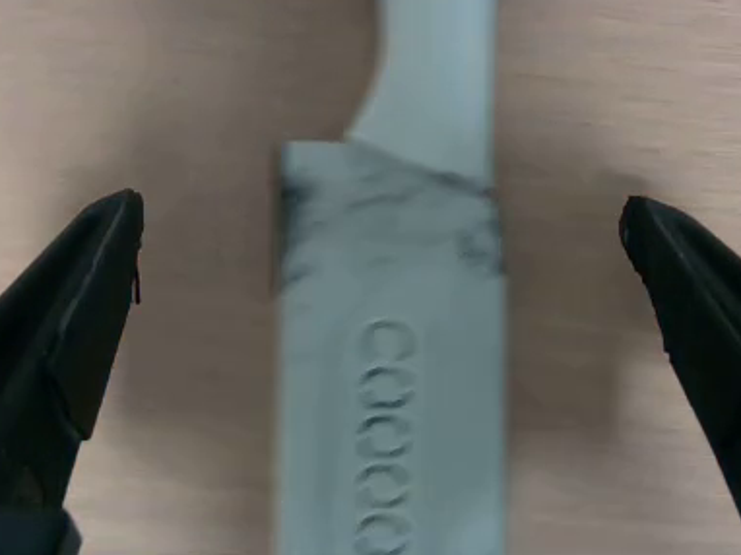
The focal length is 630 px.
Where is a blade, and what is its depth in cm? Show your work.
Location: (392, 268)
Edges: (281, 352), (502, 354)
Size in the image = √((502 − 281)² + (354 − 352)²) = 221 px
Real size ≈ 4.2 cm
Depth = focal length × real size ÷ size in the image = 630 × 4.2 ÷ 221 = 12.0 cm
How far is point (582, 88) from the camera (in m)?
0.141
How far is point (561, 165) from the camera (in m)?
0.138
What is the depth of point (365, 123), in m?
0.125
